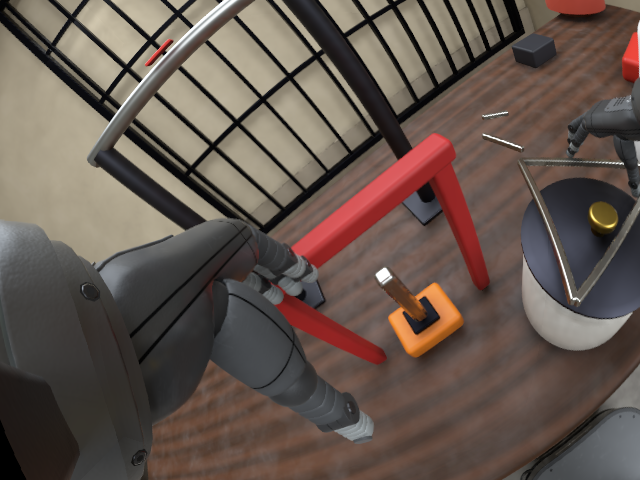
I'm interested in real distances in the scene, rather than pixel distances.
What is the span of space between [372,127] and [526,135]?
1.47 m

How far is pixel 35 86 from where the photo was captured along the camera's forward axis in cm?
96.6

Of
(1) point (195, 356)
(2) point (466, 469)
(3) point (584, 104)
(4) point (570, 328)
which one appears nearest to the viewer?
(1) point (195, 356)

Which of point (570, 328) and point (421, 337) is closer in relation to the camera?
point (570, 328)

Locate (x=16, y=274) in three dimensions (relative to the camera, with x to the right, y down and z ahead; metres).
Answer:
(-0.041, 0.005, 0.024)

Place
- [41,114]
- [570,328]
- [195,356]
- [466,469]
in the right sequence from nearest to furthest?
1. [195,356]
2. [570,328]
3. [466,469]
4. [41,114]

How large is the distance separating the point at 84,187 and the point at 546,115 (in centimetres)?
231.7

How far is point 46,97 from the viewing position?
41.09 inches

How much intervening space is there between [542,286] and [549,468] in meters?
0.76

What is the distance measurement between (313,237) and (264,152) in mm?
1521

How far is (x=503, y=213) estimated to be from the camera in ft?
1.49

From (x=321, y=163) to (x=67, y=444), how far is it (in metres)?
1.86

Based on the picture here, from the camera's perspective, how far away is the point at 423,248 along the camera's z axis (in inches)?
20.71

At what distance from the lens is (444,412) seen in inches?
13.55

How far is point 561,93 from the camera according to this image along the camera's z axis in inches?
18.66

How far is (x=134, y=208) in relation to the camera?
5.570ft

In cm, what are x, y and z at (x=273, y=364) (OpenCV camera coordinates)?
(-1.3, 3.5, 7.7)

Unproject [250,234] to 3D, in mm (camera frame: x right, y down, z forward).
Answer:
(-27, -2, 112)

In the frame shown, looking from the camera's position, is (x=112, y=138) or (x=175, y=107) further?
(x=175, y=107)

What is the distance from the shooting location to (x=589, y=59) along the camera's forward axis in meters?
0.45

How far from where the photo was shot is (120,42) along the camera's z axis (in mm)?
1073

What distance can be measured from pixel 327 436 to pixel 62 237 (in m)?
2.31

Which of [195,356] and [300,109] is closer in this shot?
[195,356]
